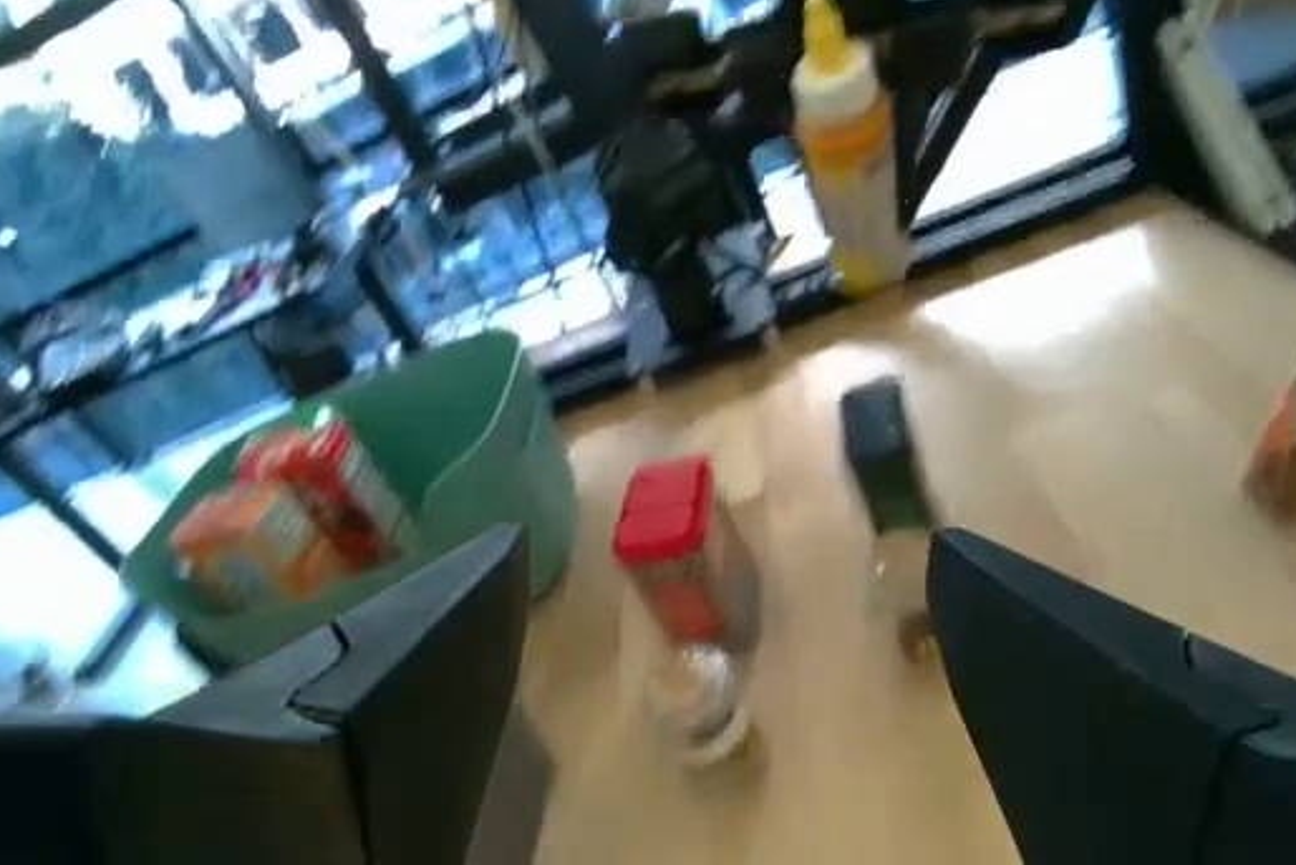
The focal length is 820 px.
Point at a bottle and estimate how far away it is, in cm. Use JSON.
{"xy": [840, 99], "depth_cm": 27.9}
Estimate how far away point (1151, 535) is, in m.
0.36
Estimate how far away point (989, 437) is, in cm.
45.9
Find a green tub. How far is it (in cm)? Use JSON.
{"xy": [450, 414], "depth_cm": 60.4}
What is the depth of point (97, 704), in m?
2.33
